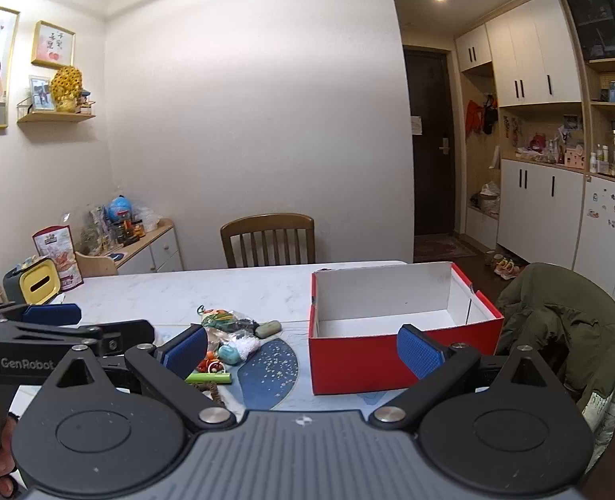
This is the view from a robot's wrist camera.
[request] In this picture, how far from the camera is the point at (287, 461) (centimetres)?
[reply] 4.2
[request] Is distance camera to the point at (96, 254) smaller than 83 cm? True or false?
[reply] false
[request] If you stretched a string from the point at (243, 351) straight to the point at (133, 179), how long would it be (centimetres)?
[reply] 136.4
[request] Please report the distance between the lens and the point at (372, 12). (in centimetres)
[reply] 113.8
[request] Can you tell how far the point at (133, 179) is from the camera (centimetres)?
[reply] 139.9
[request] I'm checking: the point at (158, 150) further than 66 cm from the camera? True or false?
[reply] true
